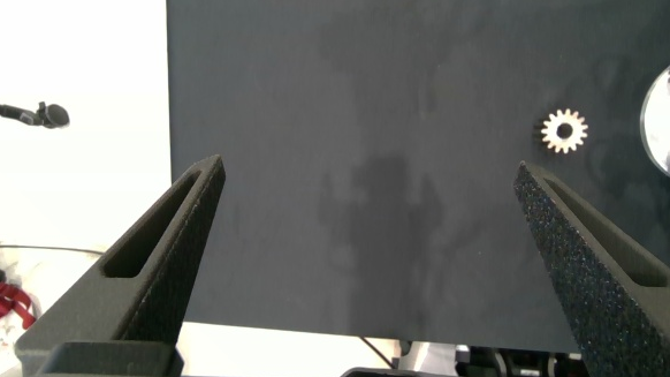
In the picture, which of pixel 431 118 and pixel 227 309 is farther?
pixel 227 309

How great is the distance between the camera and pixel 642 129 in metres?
0.370

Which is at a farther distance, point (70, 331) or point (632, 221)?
point (632, 221)

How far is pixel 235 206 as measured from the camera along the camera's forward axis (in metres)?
0.439

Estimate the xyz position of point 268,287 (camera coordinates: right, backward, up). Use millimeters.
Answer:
(-78, -443, -117)

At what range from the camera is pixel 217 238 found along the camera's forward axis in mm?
446

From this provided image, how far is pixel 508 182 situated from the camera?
1.296 feet

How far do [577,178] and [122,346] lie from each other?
0.435 metres

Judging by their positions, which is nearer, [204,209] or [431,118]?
[204,209]

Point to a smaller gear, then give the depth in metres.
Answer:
(564, 130), 0.366 metres

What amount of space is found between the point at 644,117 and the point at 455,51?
0.198 metres

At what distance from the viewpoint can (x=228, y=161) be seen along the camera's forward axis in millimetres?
434

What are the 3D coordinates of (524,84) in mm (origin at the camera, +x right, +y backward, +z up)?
(196, -382, 108)

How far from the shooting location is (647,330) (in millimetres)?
69

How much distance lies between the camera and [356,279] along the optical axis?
0.428 m

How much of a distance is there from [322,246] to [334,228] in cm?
2.4

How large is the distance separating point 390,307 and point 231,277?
19.0 centimetres

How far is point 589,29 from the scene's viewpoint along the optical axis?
0.369 metres
